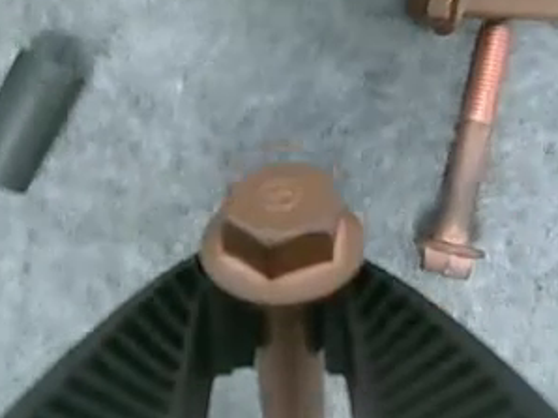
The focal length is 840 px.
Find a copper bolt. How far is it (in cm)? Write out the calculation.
Location: (448, 253)
Edge pixels: (443, 273), (511, 37)
Span in pixels = sqrt((511 - 443)^2 + (273 - 37)^2) = 246 px
Actual span: about 7.3 cm
Distance from the camera = focal length * actual span / span in pixels = 840 * 7.3 / 246 = 24.9 cm
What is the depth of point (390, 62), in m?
0.25
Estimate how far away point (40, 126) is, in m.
0.21
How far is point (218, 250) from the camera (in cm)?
11.4
